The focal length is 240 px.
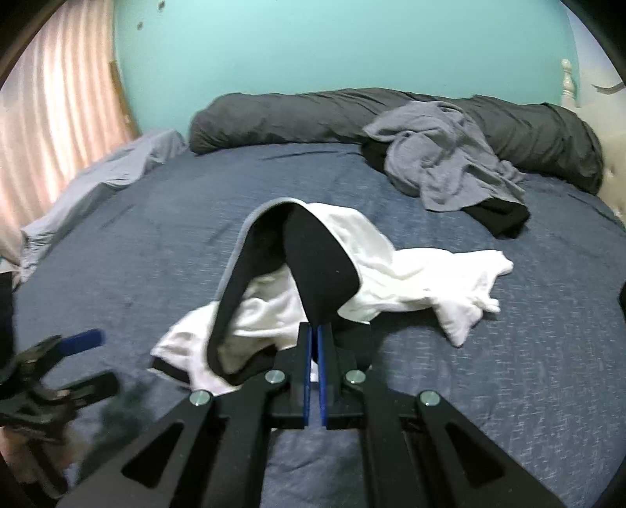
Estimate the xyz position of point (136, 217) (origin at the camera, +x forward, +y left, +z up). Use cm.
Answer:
(55.9, 51.3, 15.1)

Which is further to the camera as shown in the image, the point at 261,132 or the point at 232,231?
the point at 261,132

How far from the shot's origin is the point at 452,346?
216mm

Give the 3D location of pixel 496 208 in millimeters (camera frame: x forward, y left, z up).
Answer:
(356, -358, 116)

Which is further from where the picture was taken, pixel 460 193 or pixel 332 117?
pixel 332 117

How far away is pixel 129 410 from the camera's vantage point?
7.41 inches

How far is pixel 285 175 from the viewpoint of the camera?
58.3 cm

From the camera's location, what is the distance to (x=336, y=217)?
241mm

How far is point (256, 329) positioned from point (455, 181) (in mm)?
477

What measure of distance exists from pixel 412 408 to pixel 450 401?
16.7 cm

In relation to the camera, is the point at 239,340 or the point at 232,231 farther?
the point at 232,231

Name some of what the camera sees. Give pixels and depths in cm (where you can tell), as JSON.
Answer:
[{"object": "black band", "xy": [313, 265]}, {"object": "white garment", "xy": [411, 273], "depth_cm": 26.4}, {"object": "rolled dark duvet", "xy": [297, 113], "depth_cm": 74.0}]

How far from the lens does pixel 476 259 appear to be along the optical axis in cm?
26.6

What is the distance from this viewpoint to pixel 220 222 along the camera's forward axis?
1.465 ft

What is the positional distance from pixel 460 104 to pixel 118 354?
112.2cm

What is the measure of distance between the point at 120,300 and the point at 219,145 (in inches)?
31.79

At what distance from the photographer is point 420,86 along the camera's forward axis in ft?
2.32

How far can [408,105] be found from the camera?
523 mm
